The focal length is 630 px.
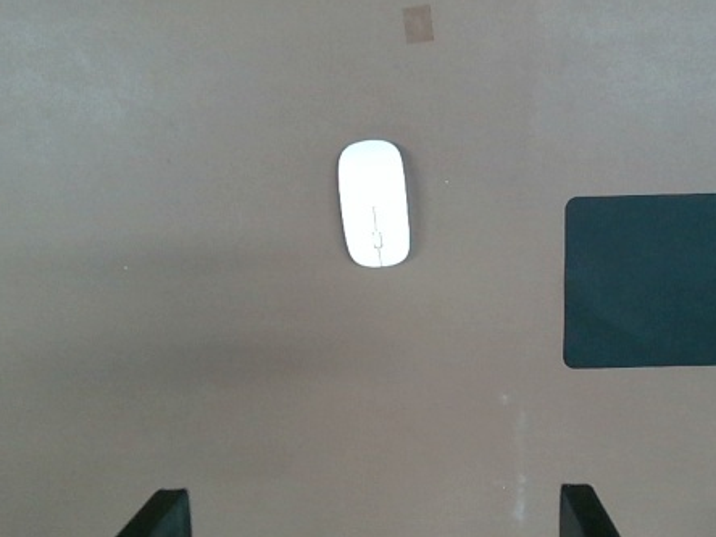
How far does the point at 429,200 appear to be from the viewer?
56.0 cm

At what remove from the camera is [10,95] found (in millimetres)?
584

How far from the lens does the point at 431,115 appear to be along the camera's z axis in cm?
54.4

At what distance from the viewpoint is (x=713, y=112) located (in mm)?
514

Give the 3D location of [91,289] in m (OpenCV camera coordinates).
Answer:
(-0.250, 0.020, 0.614)

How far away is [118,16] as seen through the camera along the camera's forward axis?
1.833ft

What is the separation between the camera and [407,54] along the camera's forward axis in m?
0.536

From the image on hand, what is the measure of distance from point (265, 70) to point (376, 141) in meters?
0.115

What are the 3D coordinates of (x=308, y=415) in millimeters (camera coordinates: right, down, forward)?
(-47, 142, 615)

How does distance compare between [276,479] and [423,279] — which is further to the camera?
[276,479]

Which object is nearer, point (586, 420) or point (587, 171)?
point (587, 171)

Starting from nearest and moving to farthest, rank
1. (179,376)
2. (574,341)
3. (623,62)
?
(623,62), (574,341), (179,376)

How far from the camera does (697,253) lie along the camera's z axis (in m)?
0.539

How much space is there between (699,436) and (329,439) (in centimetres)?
35.8

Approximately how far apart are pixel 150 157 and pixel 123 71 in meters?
0.077

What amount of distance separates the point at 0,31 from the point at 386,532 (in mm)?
588

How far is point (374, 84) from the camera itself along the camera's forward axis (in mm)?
545
